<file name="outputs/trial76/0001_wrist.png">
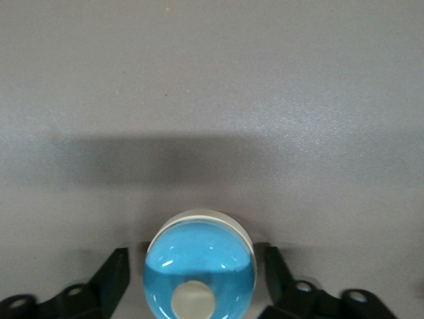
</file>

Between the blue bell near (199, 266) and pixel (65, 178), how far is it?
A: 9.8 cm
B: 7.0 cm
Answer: A: 9.8 cm
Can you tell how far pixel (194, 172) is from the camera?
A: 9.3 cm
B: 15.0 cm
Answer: B: 15.0 cm
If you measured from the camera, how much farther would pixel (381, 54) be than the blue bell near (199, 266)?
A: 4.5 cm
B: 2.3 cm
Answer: B: 2.3 cm
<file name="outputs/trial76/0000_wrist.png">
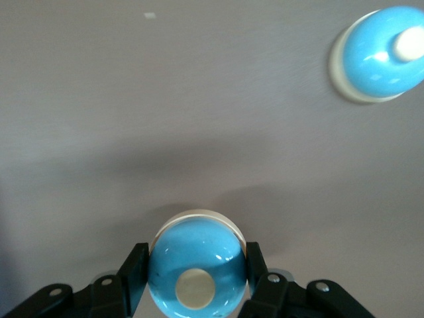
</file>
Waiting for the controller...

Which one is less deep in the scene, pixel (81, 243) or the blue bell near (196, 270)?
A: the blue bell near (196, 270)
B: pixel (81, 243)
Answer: A: the blue bell near (196, 270)
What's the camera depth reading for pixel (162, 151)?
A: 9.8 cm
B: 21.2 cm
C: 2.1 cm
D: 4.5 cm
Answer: B: 21.2 cm
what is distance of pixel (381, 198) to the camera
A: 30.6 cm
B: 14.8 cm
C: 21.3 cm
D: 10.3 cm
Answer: C: 21.3 cm
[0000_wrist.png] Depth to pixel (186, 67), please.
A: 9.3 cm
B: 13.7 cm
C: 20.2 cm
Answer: C: 20.2 cm
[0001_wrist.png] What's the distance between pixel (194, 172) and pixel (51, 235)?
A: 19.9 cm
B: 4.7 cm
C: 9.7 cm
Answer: C: 9.7 cm
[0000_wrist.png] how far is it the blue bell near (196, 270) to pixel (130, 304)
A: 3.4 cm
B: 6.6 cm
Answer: A: 3.4 cm
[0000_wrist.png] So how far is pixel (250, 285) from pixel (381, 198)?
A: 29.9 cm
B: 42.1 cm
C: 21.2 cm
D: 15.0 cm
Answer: D: 15.0 cm
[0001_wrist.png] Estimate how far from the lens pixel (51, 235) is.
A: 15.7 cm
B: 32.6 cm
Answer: A: 15.7 cm
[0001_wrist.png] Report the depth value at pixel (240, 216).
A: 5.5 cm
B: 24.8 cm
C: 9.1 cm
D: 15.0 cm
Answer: D: 15.0 cm
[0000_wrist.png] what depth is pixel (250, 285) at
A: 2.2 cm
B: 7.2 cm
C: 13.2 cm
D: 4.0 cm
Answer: C: 13.2 cm
